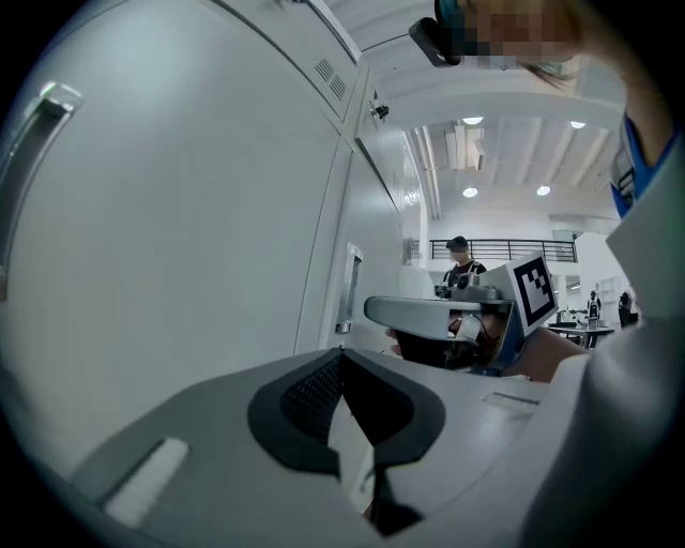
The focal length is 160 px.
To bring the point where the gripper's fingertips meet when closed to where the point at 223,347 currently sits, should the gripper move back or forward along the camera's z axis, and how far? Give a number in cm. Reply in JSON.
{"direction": "back", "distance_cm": 2.3}

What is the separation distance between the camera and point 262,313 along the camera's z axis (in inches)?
4.46

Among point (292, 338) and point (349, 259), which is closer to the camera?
point (292, 338)

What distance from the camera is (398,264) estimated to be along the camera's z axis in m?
0.42

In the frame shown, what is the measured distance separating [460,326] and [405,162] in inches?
29.16

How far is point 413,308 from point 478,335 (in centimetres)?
6.8

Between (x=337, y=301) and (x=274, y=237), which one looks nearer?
(x=274, y=237)

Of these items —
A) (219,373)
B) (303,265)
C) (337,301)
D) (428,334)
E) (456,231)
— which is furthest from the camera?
(456,231)

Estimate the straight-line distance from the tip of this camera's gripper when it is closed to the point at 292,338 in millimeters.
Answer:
61

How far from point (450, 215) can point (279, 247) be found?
7.45m

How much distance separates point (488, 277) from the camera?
0.449 feet

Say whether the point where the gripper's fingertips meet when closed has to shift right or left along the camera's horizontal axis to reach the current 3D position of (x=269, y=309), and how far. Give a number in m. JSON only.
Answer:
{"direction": "left", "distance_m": 0.066}

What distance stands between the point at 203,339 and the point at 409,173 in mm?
892

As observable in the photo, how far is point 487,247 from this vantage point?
490.0 centimetres

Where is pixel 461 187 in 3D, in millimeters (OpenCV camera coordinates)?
(4310, -3066, 4703)

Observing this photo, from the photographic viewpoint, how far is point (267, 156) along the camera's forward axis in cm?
10.6

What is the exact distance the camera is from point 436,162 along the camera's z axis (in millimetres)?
4092

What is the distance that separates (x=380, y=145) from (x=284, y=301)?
37.7cm

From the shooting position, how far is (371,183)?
10.64 inches

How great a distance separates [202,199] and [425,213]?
7.17m

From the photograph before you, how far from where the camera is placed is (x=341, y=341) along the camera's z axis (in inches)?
7.89

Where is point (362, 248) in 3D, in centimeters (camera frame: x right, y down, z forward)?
(2.9, -3.5, 24.1)

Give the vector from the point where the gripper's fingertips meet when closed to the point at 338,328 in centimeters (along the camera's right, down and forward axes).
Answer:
(-1.3, 1.6, 8.3)

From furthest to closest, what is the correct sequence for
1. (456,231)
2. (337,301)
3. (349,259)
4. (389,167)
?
1. (456,231)
2. (389,167)
3. (349,259)
4. (337,301)

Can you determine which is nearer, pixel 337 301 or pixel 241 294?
pixel 241 294

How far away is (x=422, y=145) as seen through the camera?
348.6cm

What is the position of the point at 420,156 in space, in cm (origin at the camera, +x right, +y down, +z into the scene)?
(224.5, -337.1, 386.8)
